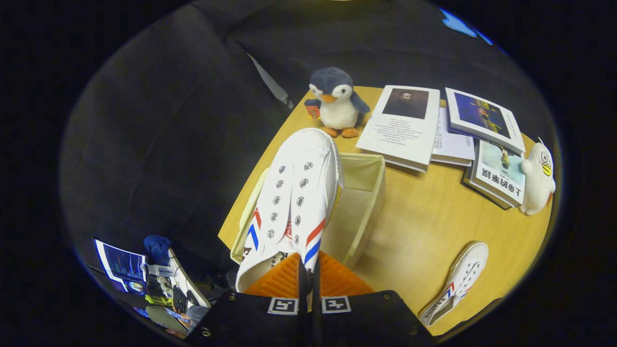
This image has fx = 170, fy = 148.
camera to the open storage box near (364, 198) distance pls It's roughly 37.6 centimetres from the lens.
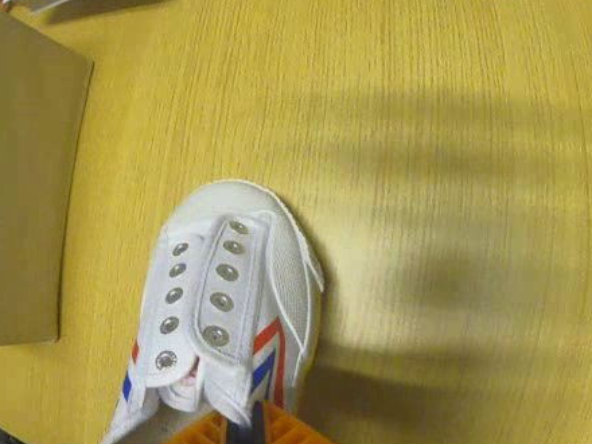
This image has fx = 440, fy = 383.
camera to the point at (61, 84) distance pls It's roughly 30.2 centimetres from the lens.
